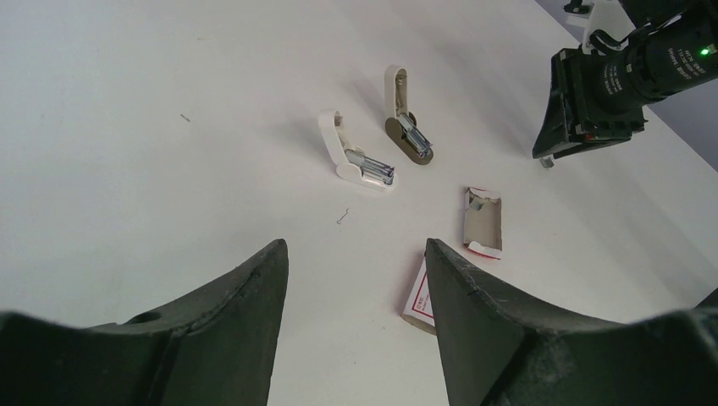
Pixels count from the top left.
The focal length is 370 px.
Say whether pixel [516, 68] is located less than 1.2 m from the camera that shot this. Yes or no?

Yes.

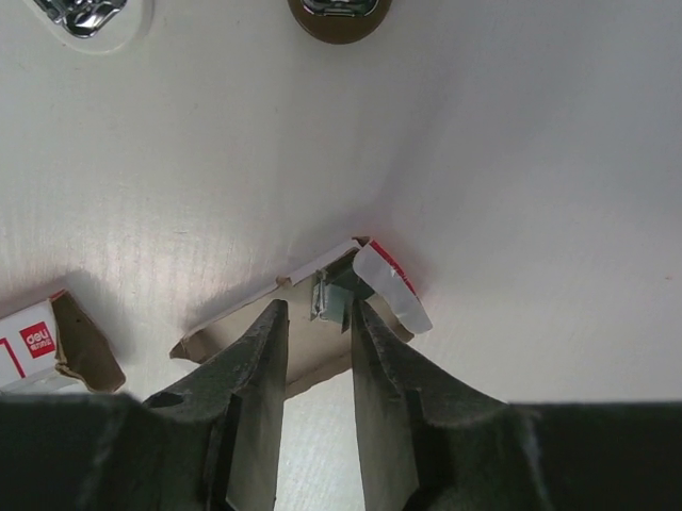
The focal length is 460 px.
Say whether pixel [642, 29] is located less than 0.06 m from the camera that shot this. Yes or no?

No.

